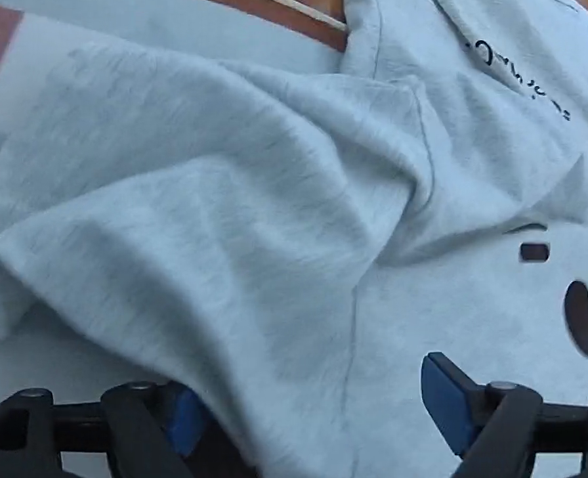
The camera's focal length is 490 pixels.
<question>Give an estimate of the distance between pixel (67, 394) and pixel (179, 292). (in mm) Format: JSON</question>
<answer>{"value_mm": 51}</answer>
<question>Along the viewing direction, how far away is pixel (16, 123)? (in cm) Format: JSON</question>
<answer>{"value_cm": 14.4}</answer>
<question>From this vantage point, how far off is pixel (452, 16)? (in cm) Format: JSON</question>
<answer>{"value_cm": 27.9}</answer>
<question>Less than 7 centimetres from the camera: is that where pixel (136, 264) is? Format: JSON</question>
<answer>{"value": false}</answer>
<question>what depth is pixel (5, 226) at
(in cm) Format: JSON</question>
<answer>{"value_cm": 13.0}</answer>
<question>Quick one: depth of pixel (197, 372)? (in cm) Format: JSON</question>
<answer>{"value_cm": 13.2}</answer>
